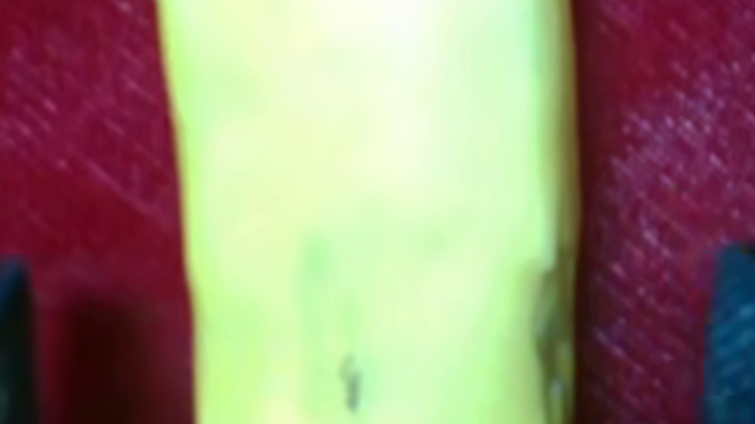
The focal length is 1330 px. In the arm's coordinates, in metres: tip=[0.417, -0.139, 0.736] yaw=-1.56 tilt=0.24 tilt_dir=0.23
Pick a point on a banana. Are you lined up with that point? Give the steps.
Banana: at (360, 32)
Going straight down, the gripper lands at: (364, 356)
Gap right in the image ≈ -0.001 m
Gap up in the image ≈ 0.033 m
Image right, in the arm's axes = (cos(yaw), sin(yaw)) = (cos(-1.56), sin(-1.56)) = (0.011, -1.000)
Image up, in the arm's axes = (-sin(yaw), cos(yaw)) = (1.000, 0.011)
Move = gap right × image right + gap up × image up = -0.001 × (0.011, -1.000) + 0.033 × (1.000, 0.011) = (0.033, 0.001) m
New position = tip + move = (0.417, -0.139) + (0.033, 0.001) = (0.450, -0.138) m
Length of the move = √(0.033² + 0.001²) = 0.033 m
Lined up (within 0.02 m)? 0.033 ≥ 0.02, so no
